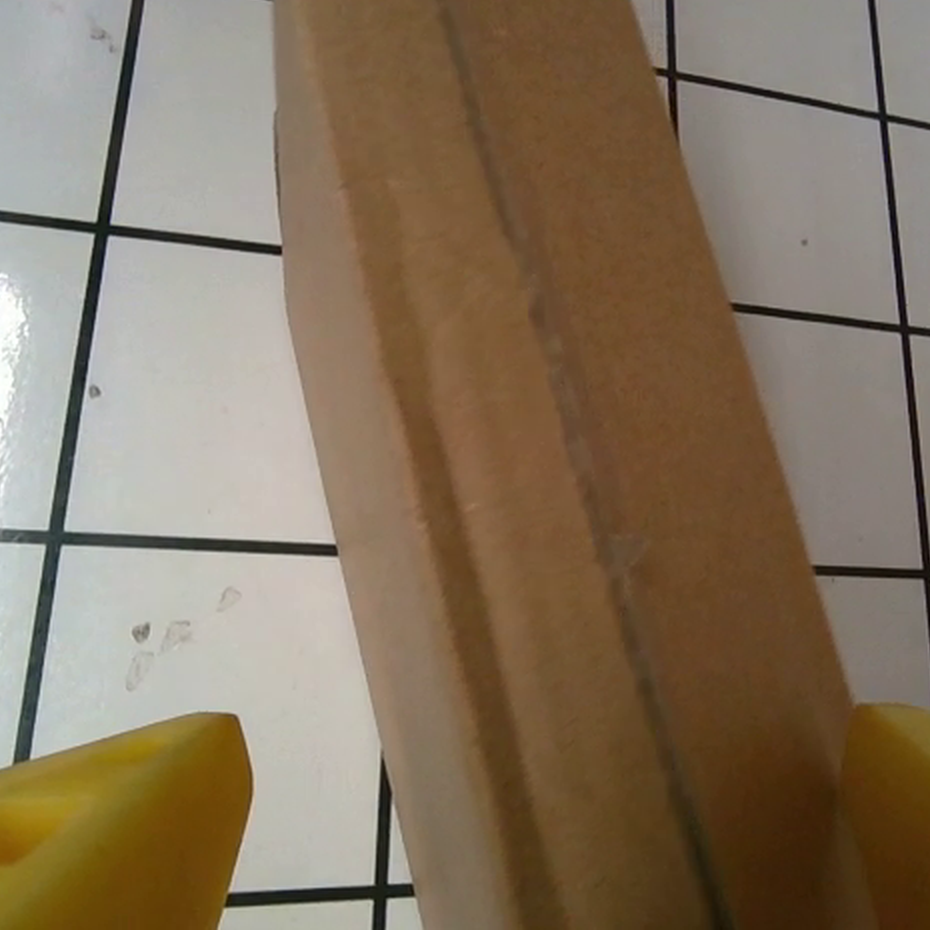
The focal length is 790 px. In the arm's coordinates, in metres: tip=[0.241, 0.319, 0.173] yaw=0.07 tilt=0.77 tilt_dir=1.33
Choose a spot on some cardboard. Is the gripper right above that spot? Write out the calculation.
Cardboard: pixel (611, 699)
Going straight down, the gripper lands at: (544, 749)
Gap right in the picture ~ 0.005 m
Gap up in the picture ~ 0.006 m
Picture right, in the arm's axes = (cos(yaw), sin(yaw)) = (cos(0.07), sin(0.07)) = (0.998, 0.070)
Picture up, in the arm's axes = (-sin(yaw), cos(yaw)) = (-0.070, 0.998)
Move = gap right * picture right + gap up * picture up = 0.005 * (0.998, 0.070) + 0.006 * (-0.070, 0.998) = (0.005, 0.006) m
Target = tip + move = (0.241, 0.319) + (0.005, 0.006) = (0.246, 0.325) m
Distance to move = sqrt(0.005**2 + 0.006**2) = 0.008 m
Lined up (within 0.02 m)? 0.008 < 0.02, so yes
